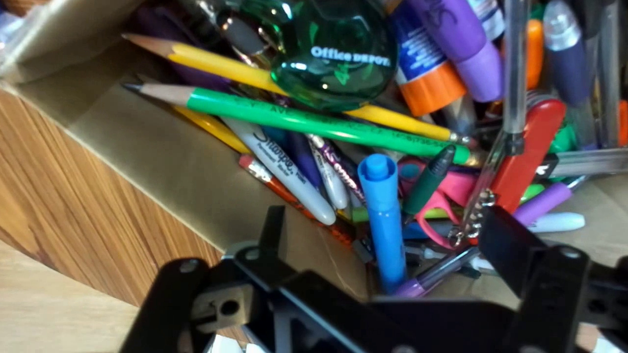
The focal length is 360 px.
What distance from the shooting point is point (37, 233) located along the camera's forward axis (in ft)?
0.904

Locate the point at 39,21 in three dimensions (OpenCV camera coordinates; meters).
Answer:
(-0.071, -0.040, 0.093)

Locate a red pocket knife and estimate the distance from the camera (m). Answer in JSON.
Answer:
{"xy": [528, 152], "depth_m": 0.166}

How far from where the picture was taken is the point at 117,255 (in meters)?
0.296

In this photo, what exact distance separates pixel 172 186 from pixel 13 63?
58 millimetres

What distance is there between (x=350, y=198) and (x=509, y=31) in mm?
112

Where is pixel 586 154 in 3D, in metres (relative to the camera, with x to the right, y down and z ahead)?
(0.140, -0.013, 0.187)

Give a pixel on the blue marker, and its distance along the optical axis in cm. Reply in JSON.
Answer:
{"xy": [385, 231], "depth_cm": 19.3}

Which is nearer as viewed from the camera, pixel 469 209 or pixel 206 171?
pixel 206 171

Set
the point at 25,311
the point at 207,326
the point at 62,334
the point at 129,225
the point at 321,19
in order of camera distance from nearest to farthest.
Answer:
the point at 207,326
the point at 321,19
the point at 129,225
the point at 25,311
the point at 62,334

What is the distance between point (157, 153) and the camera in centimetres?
13.5

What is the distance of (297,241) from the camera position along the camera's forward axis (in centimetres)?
19.2

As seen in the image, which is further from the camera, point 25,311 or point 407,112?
point 25,311

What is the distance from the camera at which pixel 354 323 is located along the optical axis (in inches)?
3.04

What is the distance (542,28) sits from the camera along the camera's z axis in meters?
0.129

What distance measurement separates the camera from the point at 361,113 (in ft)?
0.539

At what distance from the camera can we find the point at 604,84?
15.7 centimetres

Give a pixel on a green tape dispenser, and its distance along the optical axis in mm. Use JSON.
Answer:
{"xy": [338, 54], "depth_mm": 132}

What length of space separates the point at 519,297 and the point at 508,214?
3.1 centimetres

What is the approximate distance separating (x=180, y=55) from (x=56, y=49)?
3.6 centimetres
